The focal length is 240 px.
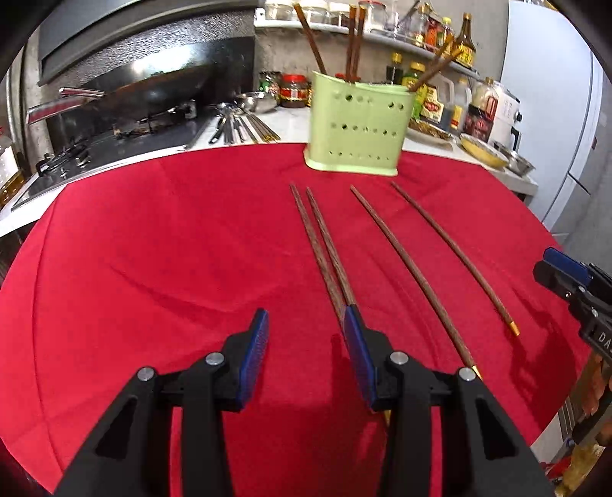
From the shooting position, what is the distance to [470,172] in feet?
1.31

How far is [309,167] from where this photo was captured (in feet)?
1.03

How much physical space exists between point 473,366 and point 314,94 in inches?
12.99

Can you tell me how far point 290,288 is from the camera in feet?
0.57

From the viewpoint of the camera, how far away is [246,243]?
204 millimetres

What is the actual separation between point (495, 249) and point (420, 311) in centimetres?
17.3

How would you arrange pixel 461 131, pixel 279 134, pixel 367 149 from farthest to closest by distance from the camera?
pixel 461 131 → pixel 279 134 → pixel 367 149

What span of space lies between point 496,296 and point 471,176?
34.1cm

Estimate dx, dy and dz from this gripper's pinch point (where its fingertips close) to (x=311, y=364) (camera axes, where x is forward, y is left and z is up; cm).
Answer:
(0.5, -0.4, -3.2)

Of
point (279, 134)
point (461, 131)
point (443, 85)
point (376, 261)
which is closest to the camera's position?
point (376, 261)

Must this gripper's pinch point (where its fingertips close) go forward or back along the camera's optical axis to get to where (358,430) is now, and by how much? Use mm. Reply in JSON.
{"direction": "back", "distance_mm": 23}

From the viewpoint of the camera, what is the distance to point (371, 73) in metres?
0.62

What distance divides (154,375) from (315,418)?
9.3cm

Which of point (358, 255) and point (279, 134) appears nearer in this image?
point (358, 255)

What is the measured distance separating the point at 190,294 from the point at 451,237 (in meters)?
0.27

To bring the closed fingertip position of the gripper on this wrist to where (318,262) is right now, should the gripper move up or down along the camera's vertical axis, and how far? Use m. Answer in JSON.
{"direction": "up", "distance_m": 0.031}

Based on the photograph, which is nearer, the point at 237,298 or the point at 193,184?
the point at 237,298

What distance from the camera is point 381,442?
0.10m

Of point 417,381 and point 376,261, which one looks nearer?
point 417,381

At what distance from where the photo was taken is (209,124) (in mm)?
481

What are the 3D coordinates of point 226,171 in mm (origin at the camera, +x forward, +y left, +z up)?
(295, 108, 119)

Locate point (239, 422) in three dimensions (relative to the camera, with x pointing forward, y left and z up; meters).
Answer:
(0.107, 0.038, -0.094)

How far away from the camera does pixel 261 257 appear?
0.19 meters

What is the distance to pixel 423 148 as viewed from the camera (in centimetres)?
46.8

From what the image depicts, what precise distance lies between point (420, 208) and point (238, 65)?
2.336 ft

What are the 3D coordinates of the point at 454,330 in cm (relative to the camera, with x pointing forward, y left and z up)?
(15.0, -11.5, -5.6)

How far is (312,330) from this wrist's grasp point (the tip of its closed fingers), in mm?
27
